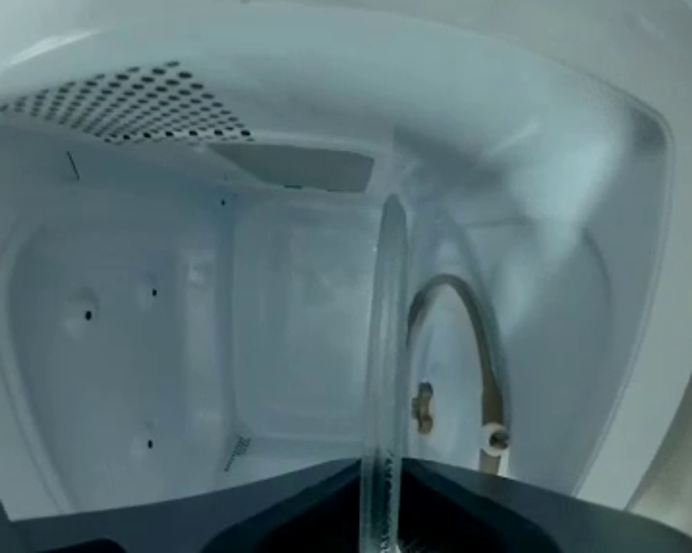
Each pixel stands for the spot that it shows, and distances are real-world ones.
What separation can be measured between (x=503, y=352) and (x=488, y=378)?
1.5 cm

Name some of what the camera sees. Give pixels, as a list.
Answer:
- plate [389,312]

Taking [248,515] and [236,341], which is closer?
[248,515]

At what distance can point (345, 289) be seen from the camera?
0.305 metres

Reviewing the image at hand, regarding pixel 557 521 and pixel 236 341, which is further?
pixel 236 341

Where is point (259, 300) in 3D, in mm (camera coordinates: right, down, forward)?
(-91, 24, 308)

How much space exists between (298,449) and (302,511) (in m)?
0.288

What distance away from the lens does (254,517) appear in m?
0.058

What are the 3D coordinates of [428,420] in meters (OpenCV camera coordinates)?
(0.057, 0.103, 0.188)

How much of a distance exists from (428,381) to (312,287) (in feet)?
0.515

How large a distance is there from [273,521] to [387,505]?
4.5 centimetres

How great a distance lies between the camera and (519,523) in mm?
48

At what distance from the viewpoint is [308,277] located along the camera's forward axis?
30.3 centimetres

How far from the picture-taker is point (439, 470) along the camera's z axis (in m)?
0.080

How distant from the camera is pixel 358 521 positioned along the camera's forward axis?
80mm

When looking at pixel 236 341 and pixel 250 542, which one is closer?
pixel 250 542

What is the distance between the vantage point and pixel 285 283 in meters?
0.304

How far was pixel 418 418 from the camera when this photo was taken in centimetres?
20.1
